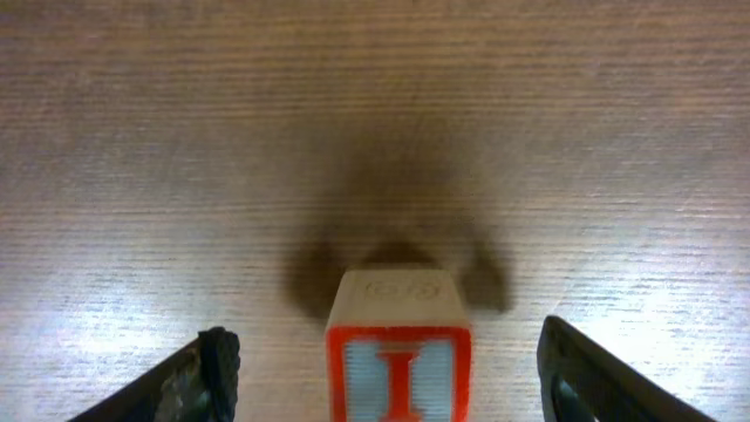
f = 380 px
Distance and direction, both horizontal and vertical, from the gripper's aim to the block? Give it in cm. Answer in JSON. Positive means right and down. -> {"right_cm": 0.6, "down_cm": -1.6}
